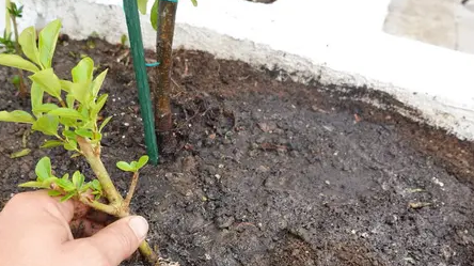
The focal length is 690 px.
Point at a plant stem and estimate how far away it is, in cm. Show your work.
Pixel: (112, 194)
Opposite edges: (78, 138), (153, 264)
Apparent size = sqrt((153 - 78)^2 + (264 - 138)^2) = 147 px
True size ≈ 10.4 cm
Depth = focal length * true size / apparent size = 690 * 10.4 / 147 = 48.8 cm
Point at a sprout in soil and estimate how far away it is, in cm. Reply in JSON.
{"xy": [84, 142], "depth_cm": 46.7}
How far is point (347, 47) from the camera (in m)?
0.70
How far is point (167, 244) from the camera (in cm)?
59.5
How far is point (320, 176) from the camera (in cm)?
65.3
